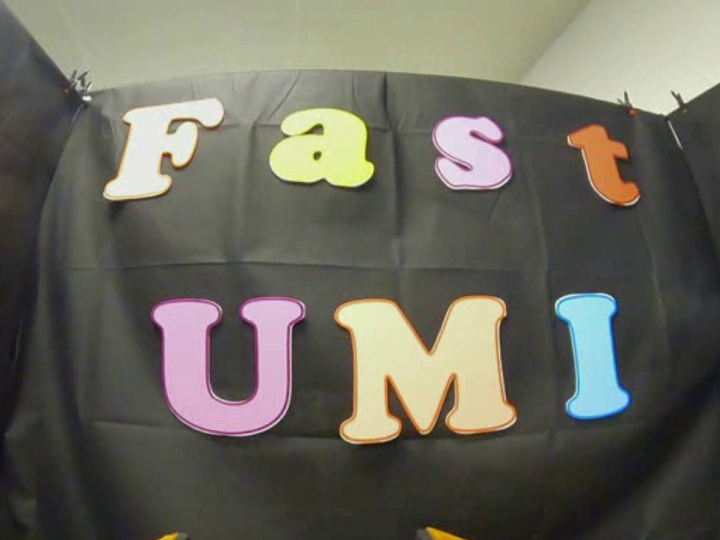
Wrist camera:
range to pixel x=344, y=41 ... 213.9 centimetres
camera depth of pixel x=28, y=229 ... 82.2 centimetres
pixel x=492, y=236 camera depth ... 89.9 centimetres
